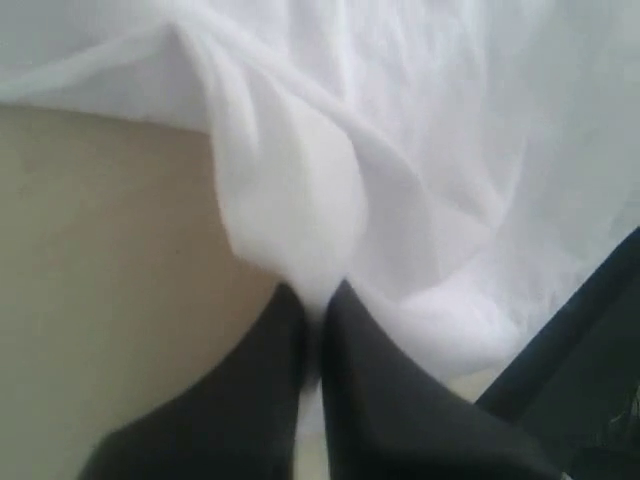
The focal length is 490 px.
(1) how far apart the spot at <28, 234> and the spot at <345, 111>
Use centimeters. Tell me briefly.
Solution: Estimated: 12.0 centimeters.
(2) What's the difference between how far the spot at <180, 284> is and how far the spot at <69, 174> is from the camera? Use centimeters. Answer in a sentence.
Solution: It's 2.3 centimeters deeper.
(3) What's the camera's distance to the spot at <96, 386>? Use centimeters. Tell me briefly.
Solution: Somewhere near 14.9 centimeters.
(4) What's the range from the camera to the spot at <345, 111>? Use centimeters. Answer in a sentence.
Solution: I'd estimate 19.8 centimeters.
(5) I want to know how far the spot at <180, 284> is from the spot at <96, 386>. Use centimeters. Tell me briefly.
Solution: About 3.8 centimeters.
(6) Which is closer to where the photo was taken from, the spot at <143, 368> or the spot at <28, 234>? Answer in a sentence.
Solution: The spot at <28, 234> is closer.
